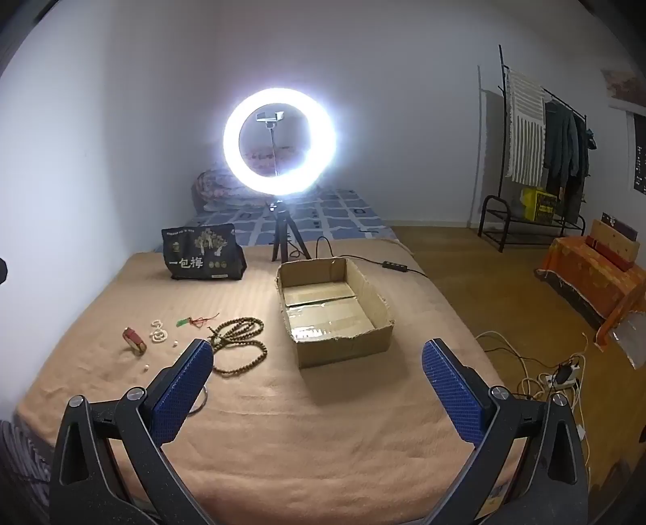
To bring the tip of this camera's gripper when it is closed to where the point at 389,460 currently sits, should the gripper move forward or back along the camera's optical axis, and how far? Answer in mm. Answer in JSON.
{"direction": "forward", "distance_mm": 102}

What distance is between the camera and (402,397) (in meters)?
0.32

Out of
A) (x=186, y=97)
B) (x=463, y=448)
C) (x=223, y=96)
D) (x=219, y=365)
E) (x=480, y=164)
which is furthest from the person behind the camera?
(x=480, y=164)

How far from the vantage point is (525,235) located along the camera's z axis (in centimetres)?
174.0

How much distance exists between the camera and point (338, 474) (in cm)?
22.2

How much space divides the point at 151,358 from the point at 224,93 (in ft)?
5.76

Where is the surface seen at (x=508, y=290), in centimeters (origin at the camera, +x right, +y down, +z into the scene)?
(107.3, 12.6, 109.7)

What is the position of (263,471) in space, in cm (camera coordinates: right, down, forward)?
(-6.7, 25.0, 22.3)

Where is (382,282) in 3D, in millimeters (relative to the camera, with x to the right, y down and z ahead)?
(162, 36, 610)

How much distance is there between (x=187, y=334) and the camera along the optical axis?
44.2 cm

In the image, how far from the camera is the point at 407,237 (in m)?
1.77

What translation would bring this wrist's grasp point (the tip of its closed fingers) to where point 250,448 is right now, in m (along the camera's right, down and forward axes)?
(-0.089, 0.198, 0.122)

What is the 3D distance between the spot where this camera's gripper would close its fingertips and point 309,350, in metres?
0.24

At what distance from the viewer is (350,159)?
170.0 centimetres

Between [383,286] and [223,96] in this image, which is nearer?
[383,286]

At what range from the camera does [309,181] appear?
0.56 m

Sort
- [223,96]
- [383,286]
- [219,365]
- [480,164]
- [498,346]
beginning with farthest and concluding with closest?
[480,164] → [223,96] → [498,346] → [383,286] → [219,365]

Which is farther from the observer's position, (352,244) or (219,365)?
(352,244)

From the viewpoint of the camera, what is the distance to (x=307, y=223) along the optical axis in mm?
1070

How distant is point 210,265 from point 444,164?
6.314ft

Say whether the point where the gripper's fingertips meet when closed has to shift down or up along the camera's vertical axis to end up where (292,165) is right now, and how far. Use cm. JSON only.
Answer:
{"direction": "up", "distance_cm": 27.7}

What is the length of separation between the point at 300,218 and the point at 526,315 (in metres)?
1.24

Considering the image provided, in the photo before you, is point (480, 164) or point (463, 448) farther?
point (480, 164)

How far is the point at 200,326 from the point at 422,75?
6.970ft

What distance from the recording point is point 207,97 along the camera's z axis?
4.239ft

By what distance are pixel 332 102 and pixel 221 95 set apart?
79.6 cm

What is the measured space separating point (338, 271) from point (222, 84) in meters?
1.67
